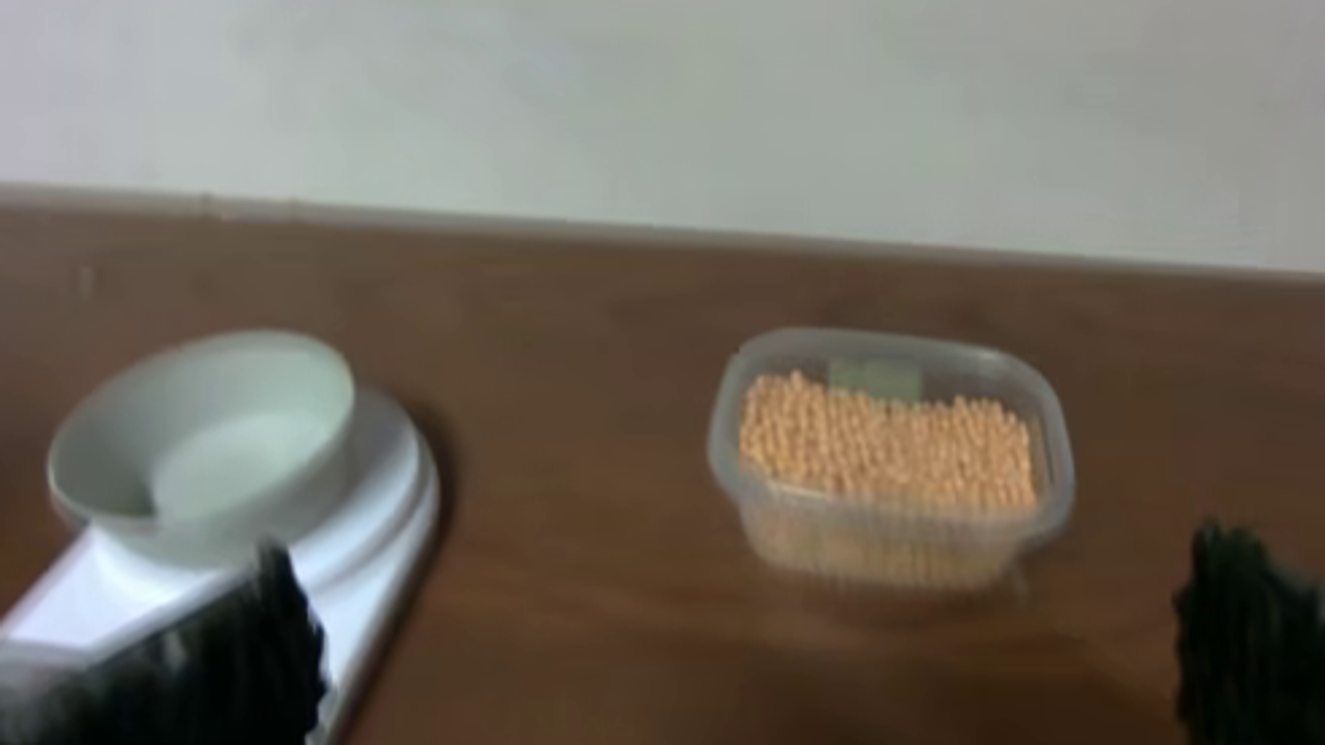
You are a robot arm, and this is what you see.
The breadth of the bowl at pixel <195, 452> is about 12.4 centimeters.
